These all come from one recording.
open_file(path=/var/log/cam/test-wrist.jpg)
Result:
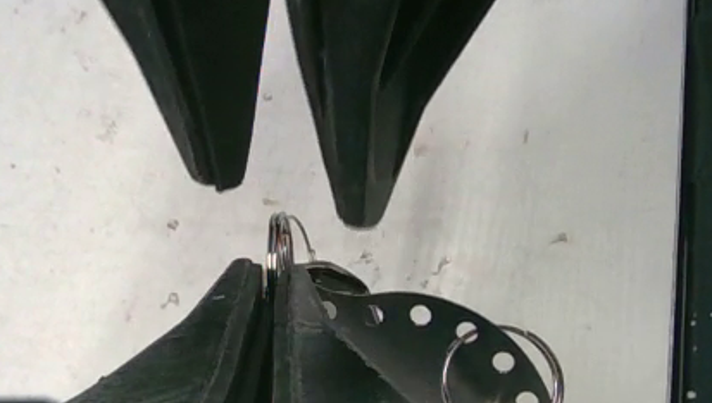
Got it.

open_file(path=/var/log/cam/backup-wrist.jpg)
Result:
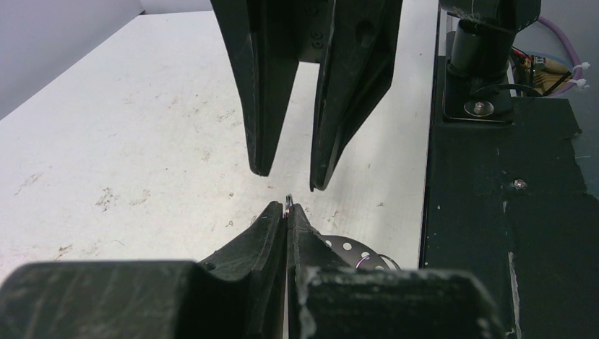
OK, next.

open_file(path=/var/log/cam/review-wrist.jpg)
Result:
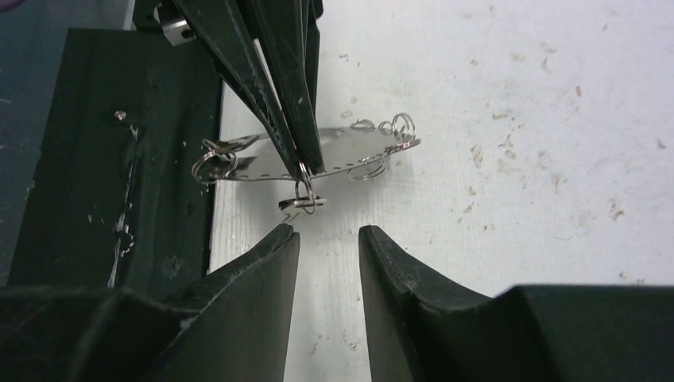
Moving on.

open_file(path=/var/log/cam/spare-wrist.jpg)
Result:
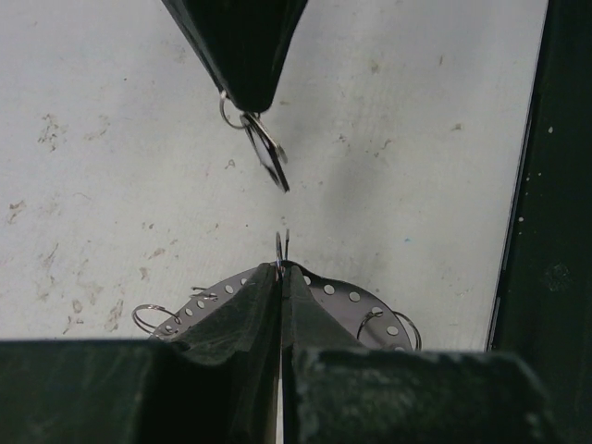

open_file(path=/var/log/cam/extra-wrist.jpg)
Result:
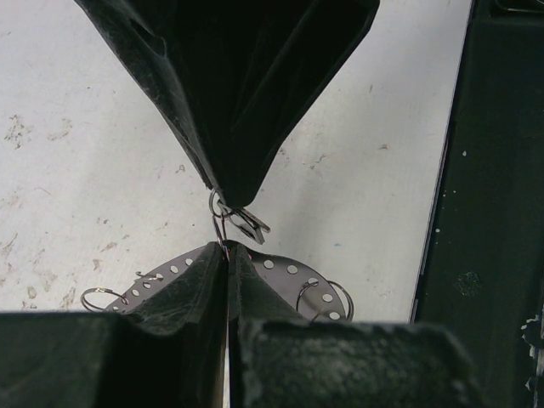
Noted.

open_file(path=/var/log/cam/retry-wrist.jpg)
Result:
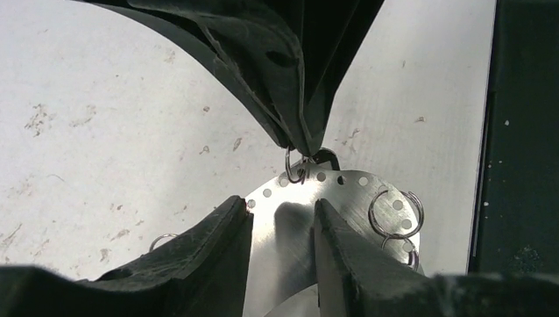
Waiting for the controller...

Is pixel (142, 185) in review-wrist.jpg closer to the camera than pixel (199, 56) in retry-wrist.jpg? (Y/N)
N
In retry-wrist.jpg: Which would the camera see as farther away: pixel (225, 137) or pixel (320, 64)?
pixel (225, 137)
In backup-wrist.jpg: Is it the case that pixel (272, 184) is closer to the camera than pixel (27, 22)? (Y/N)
Y
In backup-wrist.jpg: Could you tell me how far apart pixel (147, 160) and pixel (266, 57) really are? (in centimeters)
31.5 cm
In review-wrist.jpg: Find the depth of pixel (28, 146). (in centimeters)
27.1 cm
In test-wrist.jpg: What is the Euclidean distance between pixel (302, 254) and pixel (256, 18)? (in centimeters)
13.8 cm
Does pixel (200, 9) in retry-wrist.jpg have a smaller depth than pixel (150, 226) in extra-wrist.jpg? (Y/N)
Y
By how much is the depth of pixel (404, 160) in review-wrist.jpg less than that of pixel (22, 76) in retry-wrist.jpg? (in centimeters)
7.3 cm
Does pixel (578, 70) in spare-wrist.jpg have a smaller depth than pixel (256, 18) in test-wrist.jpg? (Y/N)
N
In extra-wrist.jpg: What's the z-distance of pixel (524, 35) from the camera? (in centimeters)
28.1 cm
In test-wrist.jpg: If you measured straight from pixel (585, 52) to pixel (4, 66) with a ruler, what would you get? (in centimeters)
31.0 cm
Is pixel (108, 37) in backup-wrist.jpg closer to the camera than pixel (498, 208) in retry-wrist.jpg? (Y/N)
N
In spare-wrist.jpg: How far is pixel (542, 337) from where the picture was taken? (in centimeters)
20.4 cm
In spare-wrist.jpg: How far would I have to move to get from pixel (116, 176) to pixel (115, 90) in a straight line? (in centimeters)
7.8 cm
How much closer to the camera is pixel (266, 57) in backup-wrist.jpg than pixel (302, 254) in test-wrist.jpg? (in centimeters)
14.4 cm
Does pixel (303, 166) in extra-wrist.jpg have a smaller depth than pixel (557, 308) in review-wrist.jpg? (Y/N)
N
